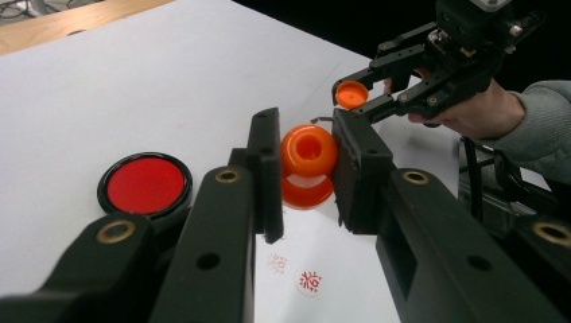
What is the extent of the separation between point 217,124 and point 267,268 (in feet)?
0.529

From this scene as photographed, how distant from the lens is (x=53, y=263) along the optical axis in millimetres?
187

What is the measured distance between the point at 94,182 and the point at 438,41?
1.003ft

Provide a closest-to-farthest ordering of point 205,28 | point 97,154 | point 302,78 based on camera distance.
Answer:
point 97,154 < point 302,78 < point 205,28

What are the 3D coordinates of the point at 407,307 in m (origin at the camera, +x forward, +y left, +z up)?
(0.067, -0.028, -0.034)

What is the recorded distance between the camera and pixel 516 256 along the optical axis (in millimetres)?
60

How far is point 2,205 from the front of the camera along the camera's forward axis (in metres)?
0.205

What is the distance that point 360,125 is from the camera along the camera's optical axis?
0.321 feet

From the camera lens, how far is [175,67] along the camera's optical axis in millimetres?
360

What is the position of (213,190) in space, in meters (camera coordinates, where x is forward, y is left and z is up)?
(0.071, 0.018, -0.007)

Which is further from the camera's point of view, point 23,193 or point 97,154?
point 97,154

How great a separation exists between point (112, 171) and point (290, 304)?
168 mm

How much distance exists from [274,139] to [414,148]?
0.308 meters

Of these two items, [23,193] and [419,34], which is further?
[419,34]

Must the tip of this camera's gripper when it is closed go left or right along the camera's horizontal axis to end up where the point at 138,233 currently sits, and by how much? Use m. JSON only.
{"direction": "left", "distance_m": 0.034}

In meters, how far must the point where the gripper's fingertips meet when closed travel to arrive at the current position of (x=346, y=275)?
0.155

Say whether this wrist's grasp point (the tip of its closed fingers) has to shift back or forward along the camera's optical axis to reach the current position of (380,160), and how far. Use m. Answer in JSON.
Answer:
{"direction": "back", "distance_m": 0.027}

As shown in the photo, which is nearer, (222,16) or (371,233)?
(371,233)

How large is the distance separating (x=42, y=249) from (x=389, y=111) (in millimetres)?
270

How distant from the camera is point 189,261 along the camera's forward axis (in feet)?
0.168

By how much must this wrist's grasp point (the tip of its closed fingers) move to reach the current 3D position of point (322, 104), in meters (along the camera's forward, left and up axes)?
(0.267, -0.043, 0.069)

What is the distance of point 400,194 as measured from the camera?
0.232 feet

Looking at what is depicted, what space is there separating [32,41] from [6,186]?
257mm

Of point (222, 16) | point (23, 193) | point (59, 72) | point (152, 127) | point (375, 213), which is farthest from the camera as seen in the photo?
point (222, 16)

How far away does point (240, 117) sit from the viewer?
1.059ft

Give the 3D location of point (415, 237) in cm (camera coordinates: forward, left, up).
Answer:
(6.2, -2.8, -1.6)

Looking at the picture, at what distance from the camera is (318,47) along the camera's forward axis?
1.593ft
